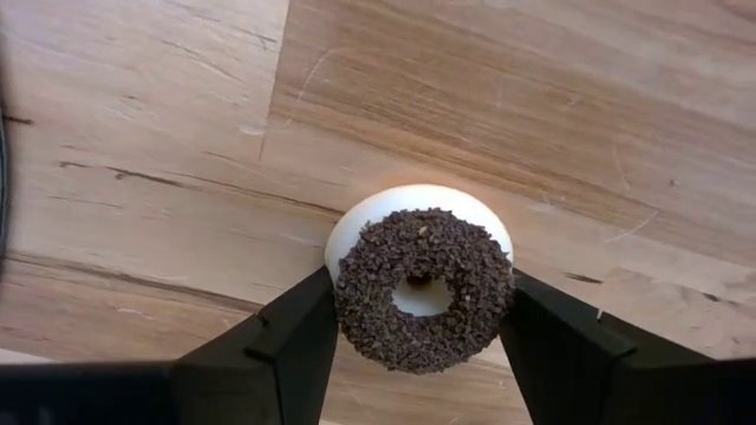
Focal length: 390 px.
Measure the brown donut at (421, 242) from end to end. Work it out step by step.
Real span ≈ 4.2 cm
Edge pixels: (346, 255), (498, 328)
Apparent span = √((498 − 346)² + (328 − 255)²) = 169 px
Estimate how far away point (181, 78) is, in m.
0.090
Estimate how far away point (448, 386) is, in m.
0.127
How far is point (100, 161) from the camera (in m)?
0.098
